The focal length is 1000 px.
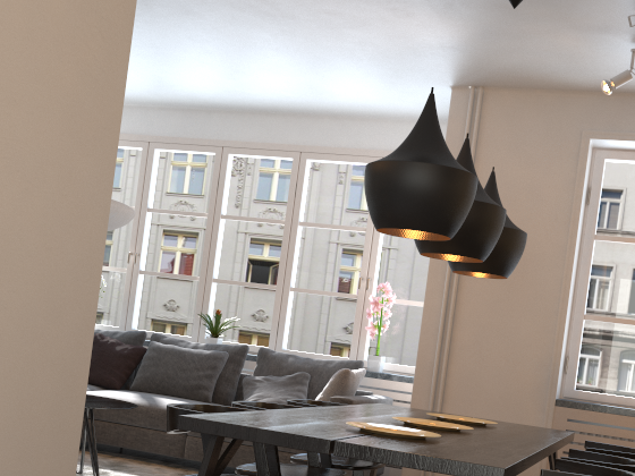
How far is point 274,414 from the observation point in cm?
384

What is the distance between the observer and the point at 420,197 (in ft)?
11.5

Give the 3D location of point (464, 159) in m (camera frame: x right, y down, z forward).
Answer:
(0.63, -0.33, 4.33)

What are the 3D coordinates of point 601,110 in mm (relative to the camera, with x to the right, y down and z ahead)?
(1811, -804, 6510)

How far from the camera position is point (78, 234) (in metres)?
1.64

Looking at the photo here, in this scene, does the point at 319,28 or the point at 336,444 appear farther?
the point at 319,28

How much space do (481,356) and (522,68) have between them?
1828 mm

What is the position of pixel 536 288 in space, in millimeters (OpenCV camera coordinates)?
(1419, 328, 6479)

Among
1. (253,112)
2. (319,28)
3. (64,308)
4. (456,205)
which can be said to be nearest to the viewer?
(64,308)

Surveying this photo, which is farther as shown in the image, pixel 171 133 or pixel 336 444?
pixel 171 133

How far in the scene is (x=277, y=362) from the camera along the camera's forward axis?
7.32 m

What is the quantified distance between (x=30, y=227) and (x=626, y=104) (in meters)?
5.56

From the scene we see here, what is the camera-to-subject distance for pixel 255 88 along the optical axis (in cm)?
765

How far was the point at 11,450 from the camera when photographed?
150 centimetres

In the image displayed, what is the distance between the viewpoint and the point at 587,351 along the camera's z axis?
5554 centimetres

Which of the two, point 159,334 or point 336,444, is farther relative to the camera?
point 159,334

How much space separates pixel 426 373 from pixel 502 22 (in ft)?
7.74

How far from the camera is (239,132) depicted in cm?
839

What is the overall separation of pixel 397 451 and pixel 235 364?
4512mm

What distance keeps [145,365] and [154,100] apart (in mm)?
2332

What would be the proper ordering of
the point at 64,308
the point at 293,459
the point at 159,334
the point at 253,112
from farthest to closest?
the point at 253,112 > the point at 159,334 > the point at 293,459 > the point at 64,308

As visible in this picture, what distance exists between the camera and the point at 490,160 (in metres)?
6.70

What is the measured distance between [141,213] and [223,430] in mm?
5552
